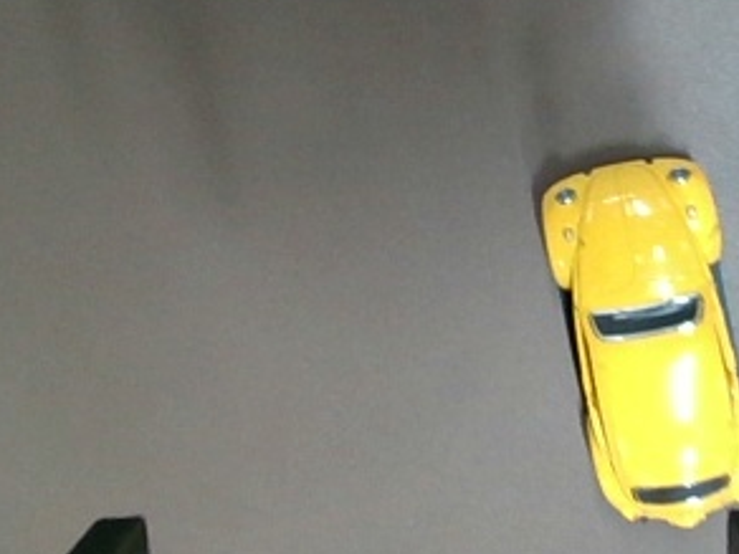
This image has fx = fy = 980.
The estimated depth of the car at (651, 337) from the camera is 0.246 meters.
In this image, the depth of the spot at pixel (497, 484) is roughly 0.302 meters.
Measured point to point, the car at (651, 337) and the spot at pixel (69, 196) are 0.177 meters apart.
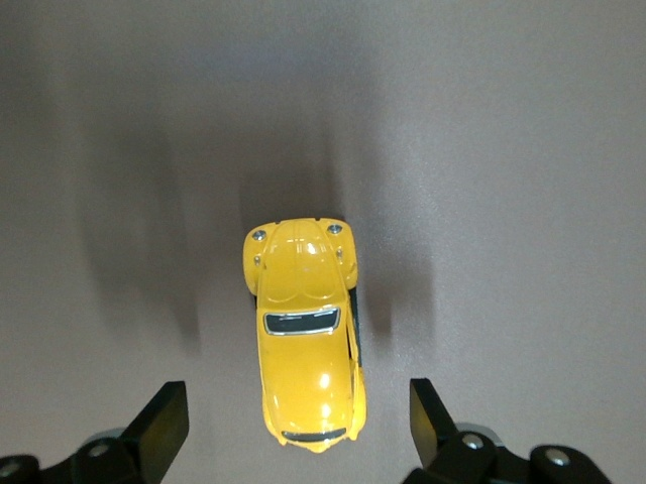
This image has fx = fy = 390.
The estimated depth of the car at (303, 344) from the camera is 0.148 meters.
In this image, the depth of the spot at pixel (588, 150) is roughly 0.166 meters.
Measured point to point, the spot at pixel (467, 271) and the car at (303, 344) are 0.081 meters apart.
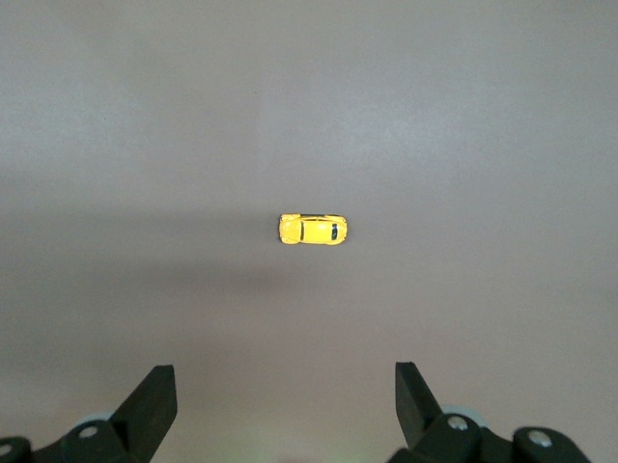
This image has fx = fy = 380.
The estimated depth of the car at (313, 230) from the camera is 0.570 meters.
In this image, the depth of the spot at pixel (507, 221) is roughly 0.590 meters.
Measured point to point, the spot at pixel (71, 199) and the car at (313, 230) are 0.400 meters apart.
